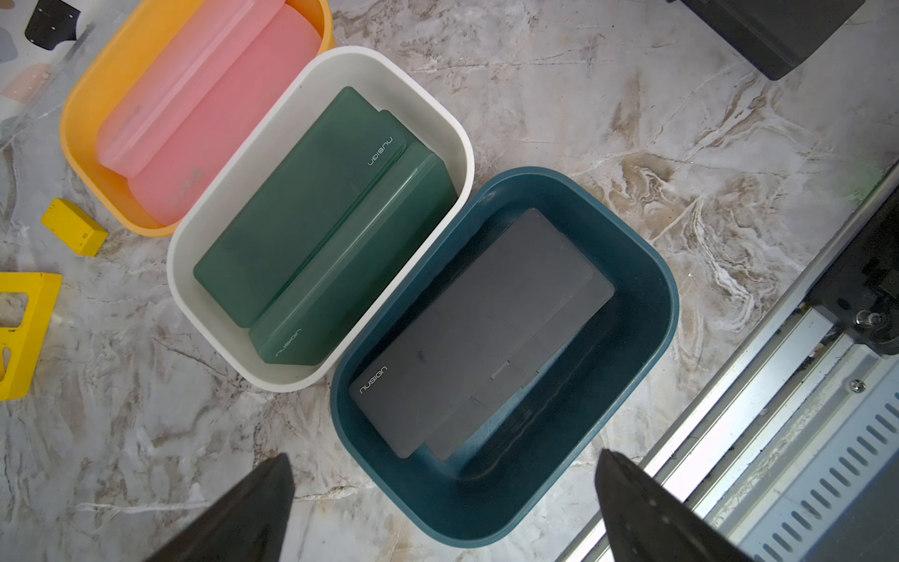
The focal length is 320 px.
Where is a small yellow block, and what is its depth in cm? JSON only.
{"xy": [70, 223], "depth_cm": 32.4}
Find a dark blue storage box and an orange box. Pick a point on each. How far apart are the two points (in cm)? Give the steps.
Dark blue storage box: at (466, 496), depth ≈ 26.0 cm
Orange box: at (157, 20), depth ≈ 28.1 cm
Gap in the image plane ≈ 47.2 cm
Depth gap = 28.1 − 26.0 = 2.1 cm
Total distance = √(gap in the image plane² + depth gap²) = √(47.2² + 2.1²) = 47.2 cm
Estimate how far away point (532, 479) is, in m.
0.226
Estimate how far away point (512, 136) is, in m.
0.298
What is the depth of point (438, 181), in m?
0.244
